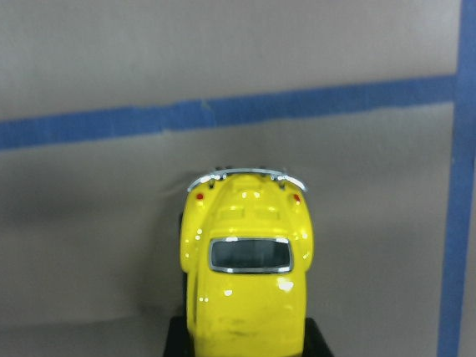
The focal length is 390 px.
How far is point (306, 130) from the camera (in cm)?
14.2
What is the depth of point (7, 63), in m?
0.13
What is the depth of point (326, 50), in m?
0.13
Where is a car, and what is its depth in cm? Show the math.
Position in the image: (246, 248)
Edge pixels: (186, 284), (305, 284)
Apparent size = 305 − 186 = 119 px
Physical size ≈ 3.9 cm
Depth = focal length × physical size ÷ apparent size = 390 × 3.9 ÷ 119 = 12.8 cm
